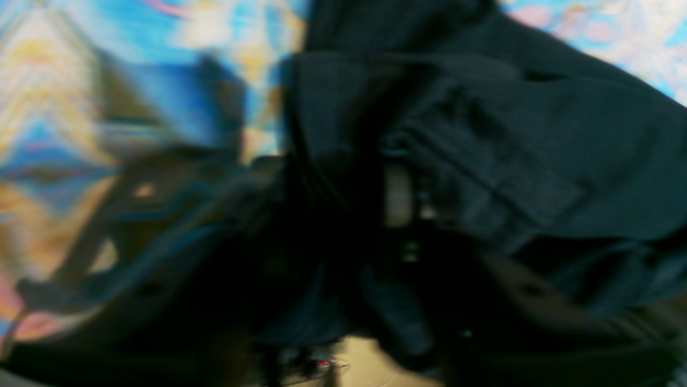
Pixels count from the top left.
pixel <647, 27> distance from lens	0.118 m
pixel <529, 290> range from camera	0.060 m
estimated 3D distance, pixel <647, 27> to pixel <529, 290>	0.138 m
